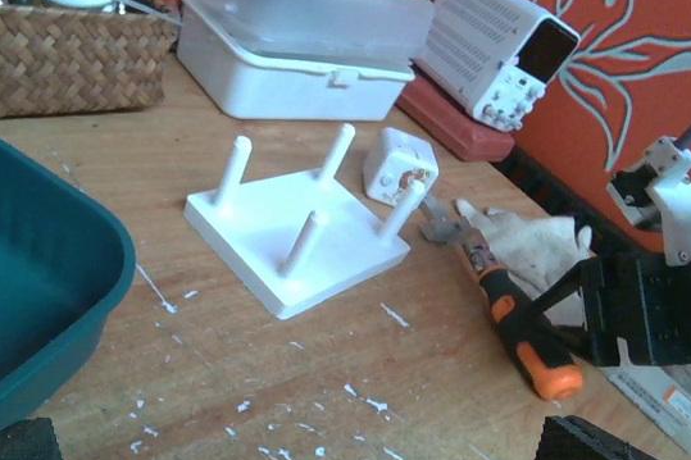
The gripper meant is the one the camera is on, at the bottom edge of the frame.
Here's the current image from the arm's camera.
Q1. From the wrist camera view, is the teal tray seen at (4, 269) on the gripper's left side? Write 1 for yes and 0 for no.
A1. 1

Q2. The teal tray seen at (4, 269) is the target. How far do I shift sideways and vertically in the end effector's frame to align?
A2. Move the gripper 16.6cm left and 5.1cm down.

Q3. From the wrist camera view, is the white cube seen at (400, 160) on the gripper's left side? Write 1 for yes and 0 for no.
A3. 0

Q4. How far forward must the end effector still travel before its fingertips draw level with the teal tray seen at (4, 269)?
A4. About 17.8cm.

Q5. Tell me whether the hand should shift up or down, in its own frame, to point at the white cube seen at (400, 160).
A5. It's down.

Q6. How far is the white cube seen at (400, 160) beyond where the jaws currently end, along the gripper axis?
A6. Something like 39.7cm.

